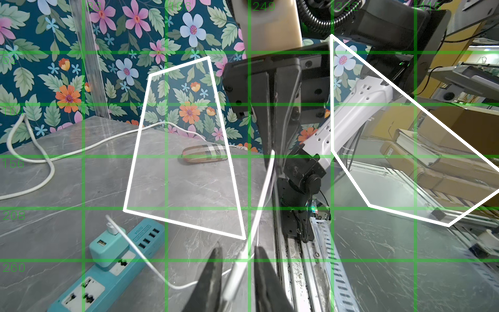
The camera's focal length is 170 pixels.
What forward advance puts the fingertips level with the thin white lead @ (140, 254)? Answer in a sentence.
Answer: Only counting the approach direction, the thin white lead @ (140, 254) is forward of the fingertip plane by 12cm.
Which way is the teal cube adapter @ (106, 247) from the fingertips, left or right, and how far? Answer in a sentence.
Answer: To be in line with the teal cube adapter @ (106, 247), the fingertips should slide 19cm to the left.
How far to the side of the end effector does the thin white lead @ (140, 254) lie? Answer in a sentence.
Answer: The left/right gap between the gripper fingers and the thin white lead @ (140, 254) measures 16cm to the left.
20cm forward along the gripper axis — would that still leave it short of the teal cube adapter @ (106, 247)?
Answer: No.
